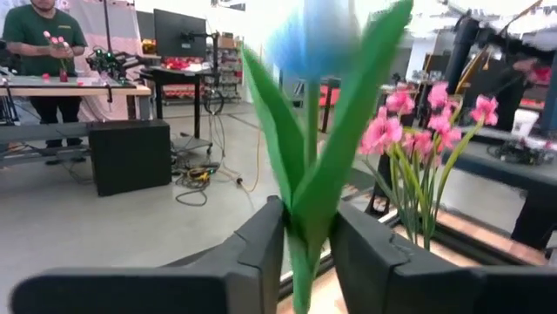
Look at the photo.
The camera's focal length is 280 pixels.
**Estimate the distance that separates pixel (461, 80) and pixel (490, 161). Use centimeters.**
28.4

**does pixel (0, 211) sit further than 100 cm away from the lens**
yes

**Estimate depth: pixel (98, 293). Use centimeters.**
3.5

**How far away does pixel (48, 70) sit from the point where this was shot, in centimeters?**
247.6

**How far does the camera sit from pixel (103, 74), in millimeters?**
2624

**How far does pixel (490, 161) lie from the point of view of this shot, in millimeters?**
833

